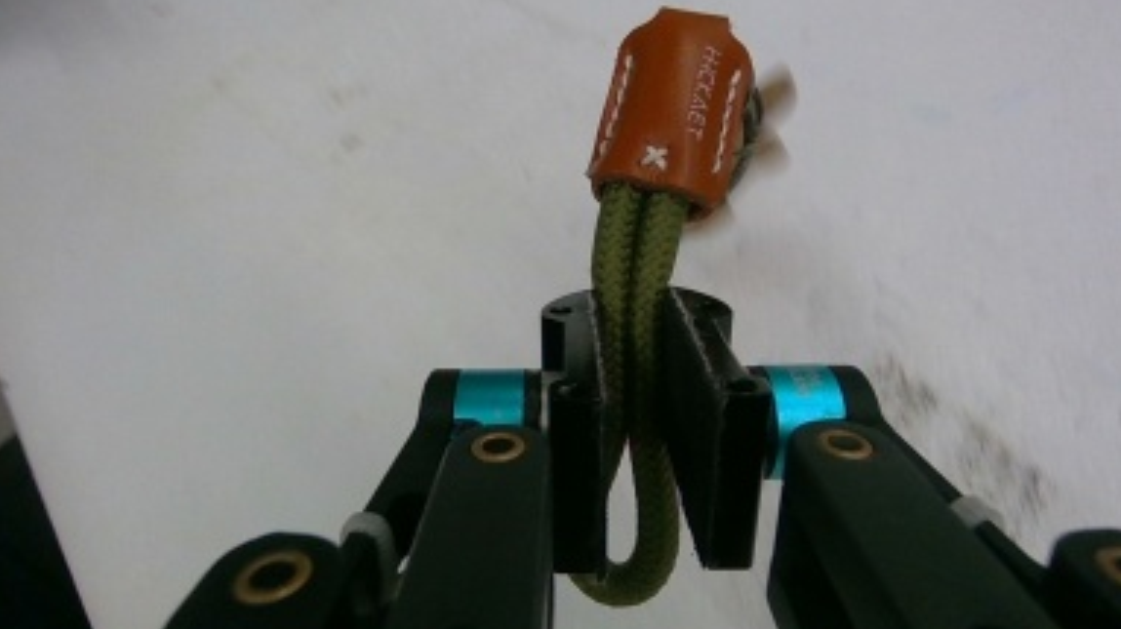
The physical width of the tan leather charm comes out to 0.019 m.
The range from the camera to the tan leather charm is 0.089 m.
